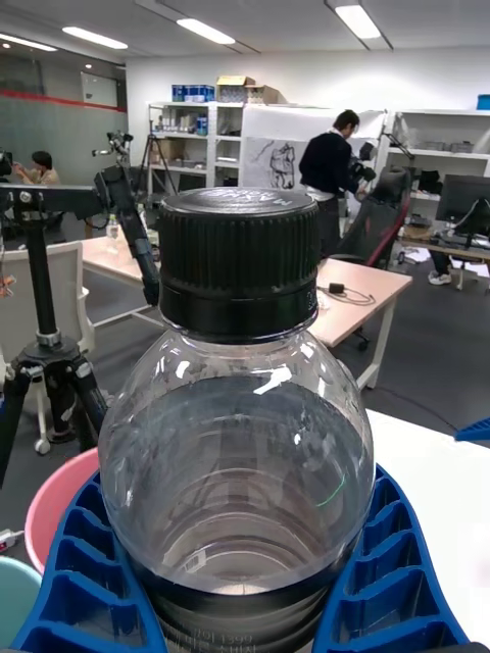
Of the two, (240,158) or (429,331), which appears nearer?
(429,331)

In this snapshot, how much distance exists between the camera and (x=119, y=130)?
7.573m

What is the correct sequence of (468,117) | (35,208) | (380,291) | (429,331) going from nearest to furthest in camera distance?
(35,208) → (380,291) → (429,331) → (468,117)

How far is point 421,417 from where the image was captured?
7.591 feet

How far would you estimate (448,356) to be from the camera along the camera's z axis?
3.031 m

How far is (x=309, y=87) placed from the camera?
6.389 m

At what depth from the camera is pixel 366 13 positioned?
4.626 m

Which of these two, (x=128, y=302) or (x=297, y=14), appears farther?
(x=297, y=14)

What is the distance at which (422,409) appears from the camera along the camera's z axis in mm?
2388

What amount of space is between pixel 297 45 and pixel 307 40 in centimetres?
33.8

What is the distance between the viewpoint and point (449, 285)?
4.627 m

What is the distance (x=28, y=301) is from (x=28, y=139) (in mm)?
6290

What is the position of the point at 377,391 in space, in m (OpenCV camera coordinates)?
(0.858, 0.402, 2.552)

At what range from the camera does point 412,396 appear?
252.1cm

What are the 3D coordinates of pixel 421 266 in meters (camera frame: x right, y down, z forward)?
(2.394, -0.829, 5.359)

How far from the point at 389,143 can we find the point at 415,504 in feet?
20.248

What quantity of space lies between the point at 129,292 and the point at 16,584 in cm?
374.0

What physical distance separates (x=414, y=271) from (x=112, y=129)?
6029 millimetres

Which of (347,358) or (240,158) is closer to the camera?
(347,358)

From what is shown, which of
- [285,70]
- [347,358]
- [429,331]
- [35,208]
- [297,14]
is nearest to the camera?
[35,208]

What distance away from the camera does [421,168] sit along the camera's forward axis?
5.998m

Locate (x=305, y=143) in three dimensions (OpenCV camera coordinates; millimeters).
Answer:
(902, -2660, 5725)

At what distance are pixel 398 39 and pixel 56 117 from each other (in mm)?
5481
